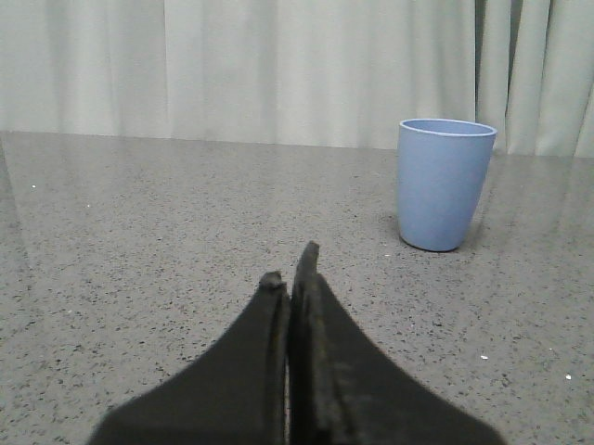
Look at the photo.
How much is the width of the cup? About 68 millimeters
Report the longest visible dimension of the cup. About 121 millimeters
